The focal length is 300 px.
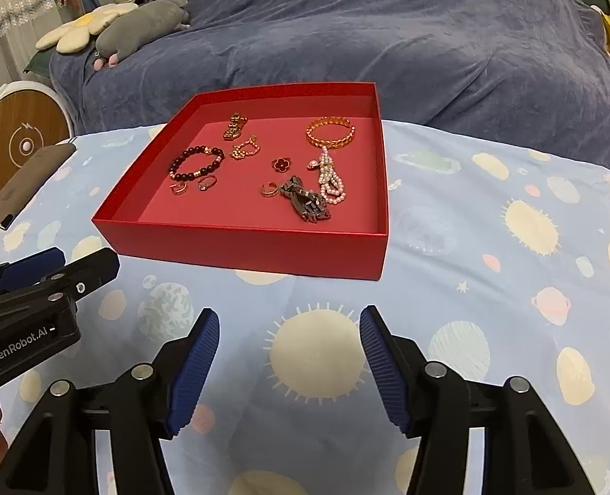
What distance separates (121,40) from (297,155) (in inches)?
41.96

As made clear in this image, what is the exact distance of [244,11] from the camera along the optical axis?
2.943 ft

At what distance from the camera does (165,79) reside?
2.492ft

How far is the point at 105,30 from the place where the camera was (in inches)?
29.46

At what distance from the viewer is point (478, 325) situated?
18.1cm

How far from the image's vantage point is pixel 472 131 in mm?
648

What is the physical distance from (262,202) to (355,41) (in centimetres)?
61.6

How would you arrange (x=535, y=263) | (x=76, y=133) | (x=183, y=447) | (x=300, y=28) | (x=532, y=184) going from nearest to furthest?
1. (x=183, y=447)
2. (x=535, y=263)
3. (x=532, y=184)
4. (x=300, y=28)
5. (x=76, y=133)

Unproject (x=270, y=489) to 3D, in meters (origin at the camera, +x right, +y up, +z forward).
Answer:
(-0.017, -0.139, 0.130)

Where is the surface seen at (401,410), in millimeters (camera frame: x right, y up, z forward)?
(26, -43, 68)

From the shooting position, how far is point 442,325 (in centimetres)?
18.5

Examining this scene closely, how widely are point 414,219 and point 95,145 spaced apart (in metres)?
0.51

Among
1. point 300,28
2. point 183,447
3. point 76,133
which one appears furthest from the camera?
point 76,133

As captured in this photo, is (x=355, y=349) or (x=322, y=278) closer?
(x=355, y=349)

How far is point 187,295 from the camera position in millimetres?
217

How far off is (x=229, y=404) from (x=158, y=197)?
22.9 centimetres

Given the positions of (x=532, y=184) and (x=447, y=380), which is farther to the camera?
(x=532, y=184)

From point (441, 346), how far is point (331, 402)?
79 mm

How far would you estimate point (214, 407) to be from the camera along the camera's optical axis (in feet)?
0.54

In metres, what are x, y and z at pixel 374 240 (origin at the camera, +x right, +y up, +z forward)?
(0.041, 0.004, 0.175)

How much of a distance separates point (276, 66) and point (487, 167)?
623mm

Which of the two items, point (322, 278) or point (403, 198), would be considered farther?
point (403, 198)

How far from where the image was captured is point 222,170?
1.023ft
